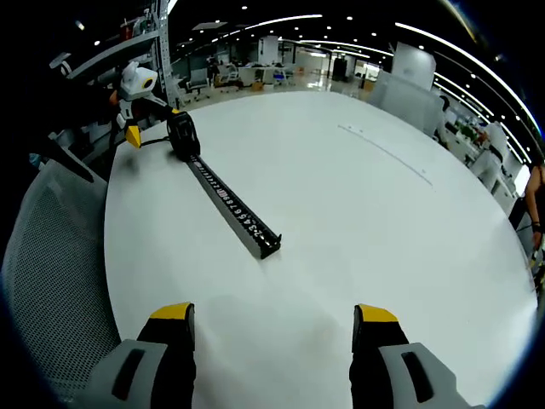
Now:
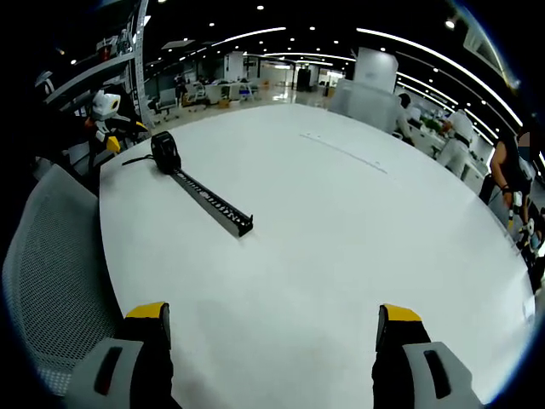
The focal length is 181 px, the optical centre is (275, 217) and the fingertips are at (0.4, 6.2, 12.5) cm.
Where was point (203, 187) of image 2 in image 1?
[222, 184]
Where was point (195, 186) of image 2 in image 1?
[213, 180]
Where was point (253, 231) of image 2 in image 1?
[279, 251]
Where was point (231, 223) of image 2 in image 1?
[252, 241]
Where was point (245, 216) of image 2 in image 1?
[272, 232]
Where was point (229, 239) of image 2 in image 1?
[247, 257]
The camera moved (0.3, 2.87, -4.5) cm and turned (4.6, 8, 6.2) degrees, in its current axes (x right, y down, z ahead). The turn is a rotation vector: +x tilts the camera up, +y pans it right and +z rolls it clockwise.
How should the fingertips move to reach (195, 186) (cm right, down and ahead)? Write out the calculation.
Same point in image 1: (213, 180)
Lens distortion: too large to triangulate
Depth ≈ 29.2 cm
Right of the camera ≈ -14.0 cm
Down from the camera ≈ -5.6 cm
From the fingertips = (right, down, depth) − fingertips = (-14.0, -5.6, 29.2) − (0.4, 6.2, 12.5) = (-14.4, -11.8, 16.7) cm
Between the fingers? no
